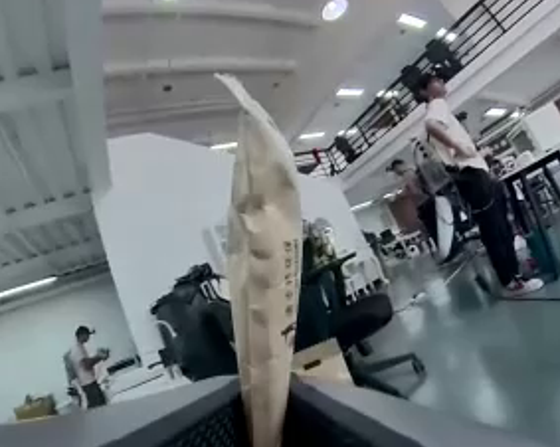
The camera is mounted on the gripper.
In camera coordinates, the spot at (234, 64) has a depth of 606.6 centimetres.
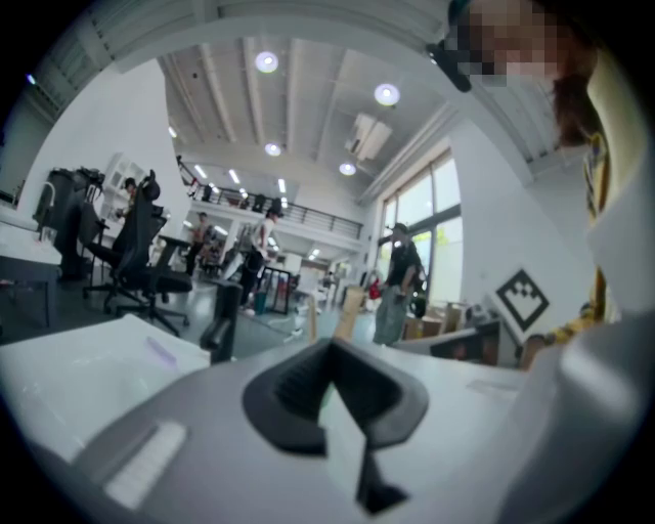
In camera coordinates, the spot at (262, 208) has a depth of 572.2 centimetres.
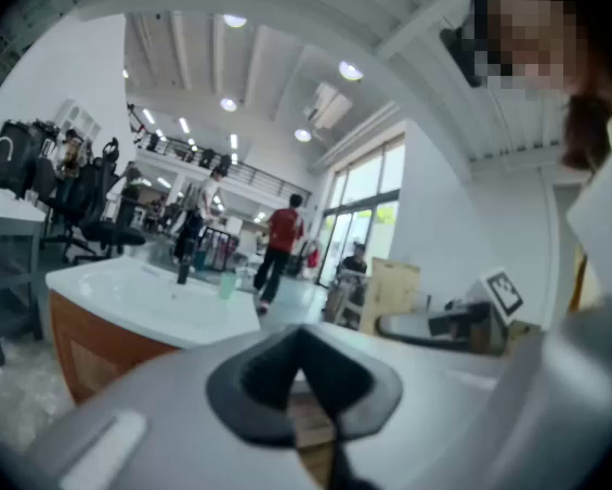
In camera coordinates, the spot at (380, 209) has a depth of 362.2 centimetres.
